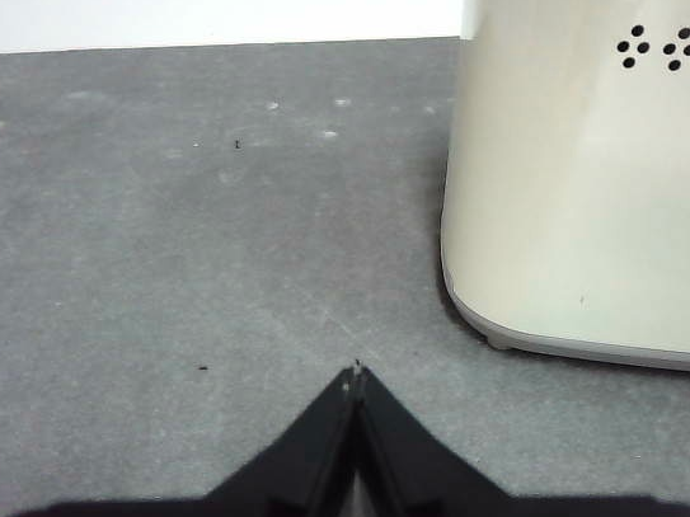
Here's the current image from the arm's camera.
Input: At what distance from the camera does the spot at pixel (126, 200) appear? [inches] Format: JSON
Output: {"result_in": 15.8}
Input: Tell me how far into the scene the spot at pixel (62, 492) sits, measured from the camera. [inches] Format: JSON
Output: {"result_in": 8.8}
Input: How far into the scene is the spot at pixel (431, 367), counting from the camera? [inches] Format: JSON
Output: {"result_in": 10.6}
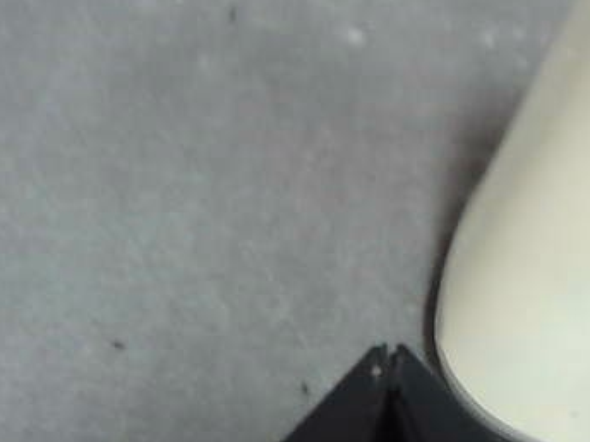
Input: At what distance from the camera does the spot at pixel (297, 206) appear? [inches] Format: JSON
Output: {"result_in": 14.9}
Input: Tell me how far into the scene the spot at pixel (138, 38) sits, measured from the camera. [inches] Format: JSON
Output: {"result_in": 17.4}
Input: How far into the scene is the spot at pixel (355, 144), counting from the camera? [inches] Format: JSON
Output: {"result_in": 16.5}
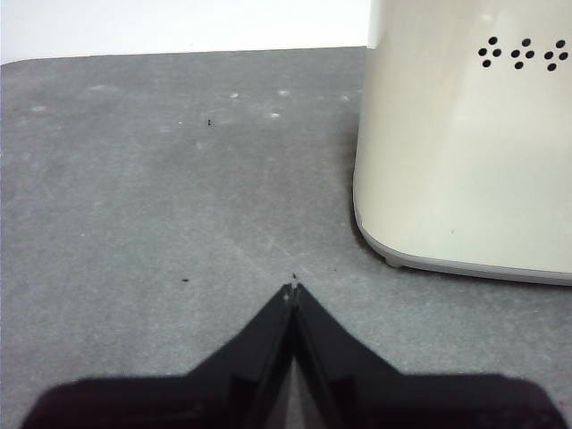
Input: At what distance from the camera does the spot at pixel (253, 339) appear? [inches] Format: JSON
Output: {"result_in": 3.7}
Input: Tell me how far into the scene the spot at pixel (183, 86) sits, measured from the camera. [inches] Format: JSON
Output: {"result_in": 21.8}
Input: How far into the scene is the spot at pixel (172, 114), counting from the camera? [inches] Format: JSON
Output: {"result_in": 19.0}
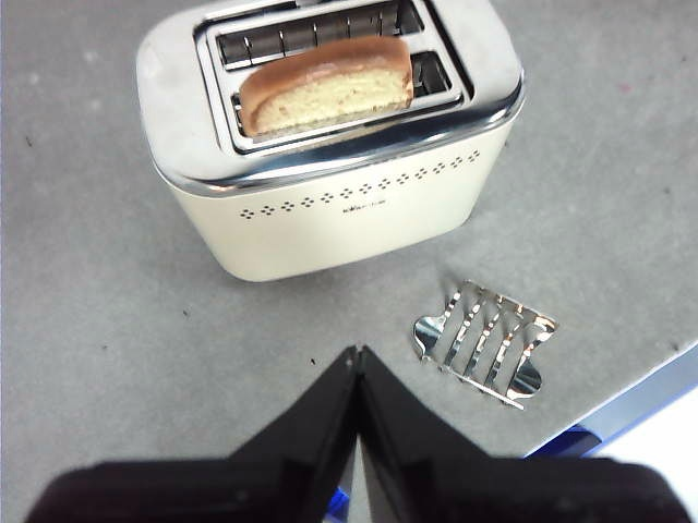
Input: At what distance from the camera does the spot at pixel (171, 409) appear? [inches] Format: JSON
Output: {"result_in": 16.4}
Input: Tell me how far into the scene the spot at pixel (201, 429) sits, measured from the camera. [inches] Format: JSON
Output: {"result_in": 16.2}
Input: How far into the scene is the spot at pixel (120, 74), counting from the camera? [inches] Format: JSON
Output: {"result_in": 21.6}
